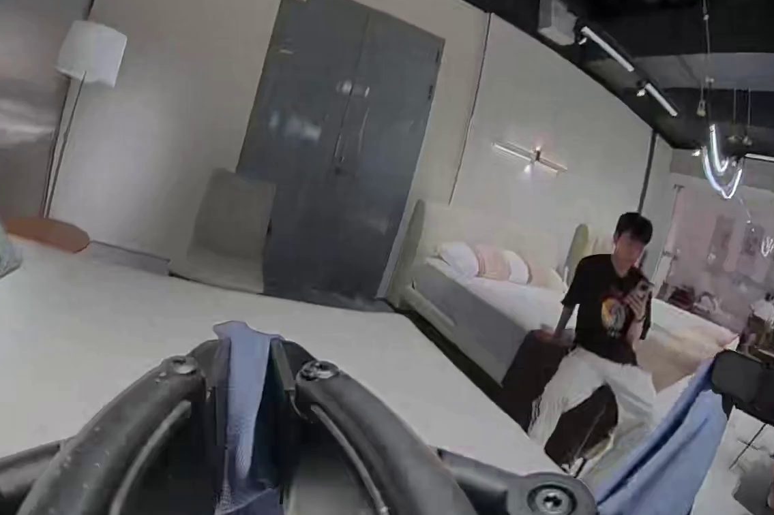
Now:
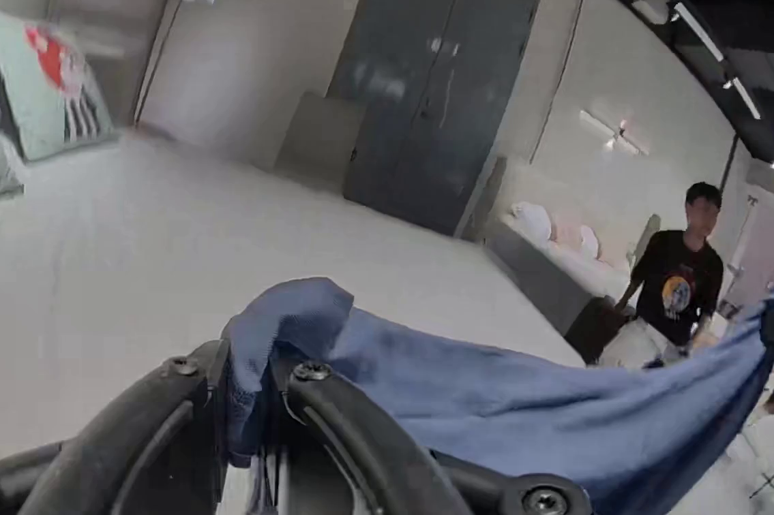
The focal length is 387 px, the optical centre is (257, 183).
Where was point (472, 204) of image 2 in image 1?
[396, 252]
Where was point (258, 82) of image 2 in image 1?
[168, 158]
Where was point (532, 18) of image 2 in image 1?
[439, 60]
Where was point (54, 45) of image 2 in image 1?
out of view
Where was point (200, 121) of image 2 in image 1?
[109, 206]
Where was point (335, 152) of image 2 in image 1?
[250, 234]
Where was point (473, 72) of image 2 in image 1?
[383, 123]
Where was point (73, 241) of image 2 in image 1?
out of view
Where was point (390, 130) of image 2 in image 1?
[305, 192]
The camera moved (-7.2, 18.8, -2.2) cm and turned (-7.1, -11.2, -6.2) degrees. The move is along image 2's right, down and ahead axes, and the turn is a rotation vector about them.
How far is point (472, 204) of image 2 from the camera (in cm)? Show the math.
In image 1: (396, 252)
Lens distortion: too large to triangulate
Depth by eye ≈ 297.0 cm
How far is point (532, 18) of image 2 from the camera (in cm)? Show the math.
In image 1: (439, 60)
Lens distortion: too large to triangulate
Depth by eye ≈ 249.3 cm
